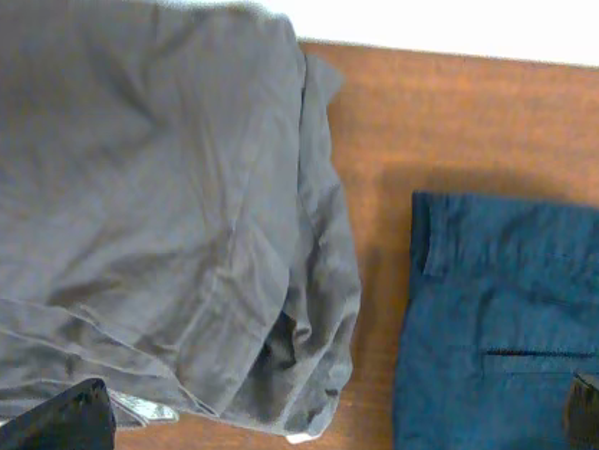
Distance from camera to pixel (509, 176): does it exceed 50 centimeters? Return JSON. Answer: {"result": false}
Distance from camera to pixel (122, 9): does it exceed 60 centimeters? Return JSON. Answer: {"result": false}
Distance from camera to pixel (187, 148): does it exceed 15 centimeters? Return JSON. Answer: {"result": true}
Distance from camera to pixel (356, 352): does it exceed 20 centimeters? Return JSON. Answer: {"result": true}
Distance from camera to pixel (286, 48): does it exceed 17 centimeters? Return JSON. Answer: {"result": true}
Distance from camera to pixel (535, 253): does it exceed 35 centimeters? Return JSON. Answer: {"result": false}
